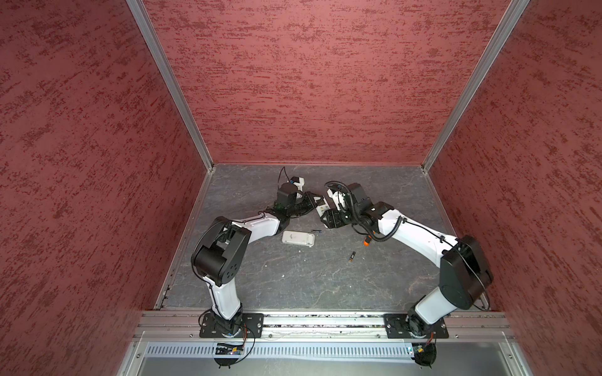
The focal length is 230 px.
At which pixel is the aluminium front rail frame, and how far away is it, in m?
(147, 326), 0.772 m
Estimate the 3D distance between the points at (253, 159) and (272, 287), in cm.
68.9
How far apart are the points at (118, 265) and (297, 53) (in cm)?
90.3
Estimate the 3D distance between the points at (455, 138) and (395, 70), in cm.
44.4
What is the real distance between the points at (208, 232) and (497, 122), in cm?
101.0
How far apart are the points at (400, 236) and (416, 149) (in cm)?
78.2
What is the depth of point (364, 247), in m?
0.942
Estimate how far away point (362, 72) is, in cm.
88.3
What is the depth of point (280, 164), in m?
1.270
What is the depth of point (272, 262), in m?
0.894
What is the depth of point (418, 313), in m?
0.646
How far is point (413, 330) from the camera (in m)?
0.716
